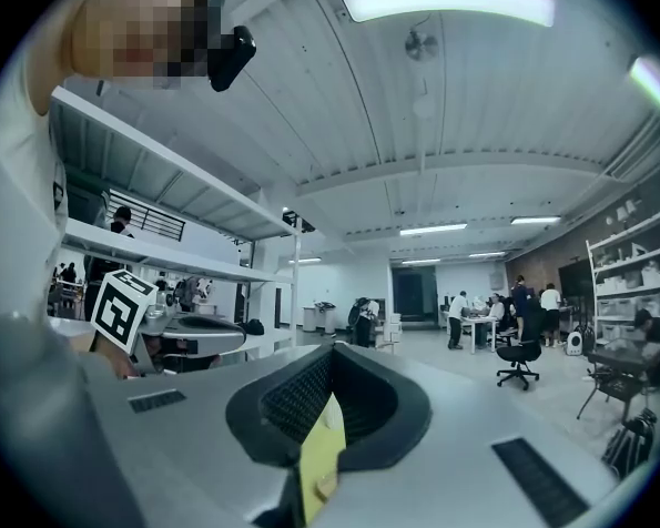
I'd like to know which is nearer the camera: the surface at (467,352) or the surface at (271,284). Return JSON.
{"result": "surface at (271,284)"}
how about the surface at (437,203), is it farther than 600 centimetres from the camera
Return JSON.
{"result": false}
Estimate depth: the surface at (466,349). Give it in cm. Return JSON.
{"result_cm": 299}
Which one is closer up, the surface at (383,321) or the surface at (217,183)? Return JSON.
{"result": "surface at (217,183)"}
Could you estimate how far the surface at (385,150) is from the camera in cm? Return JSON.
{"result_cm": 166}
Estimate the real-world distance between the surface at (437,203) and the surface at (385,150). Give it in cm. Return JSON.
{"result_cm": 160}
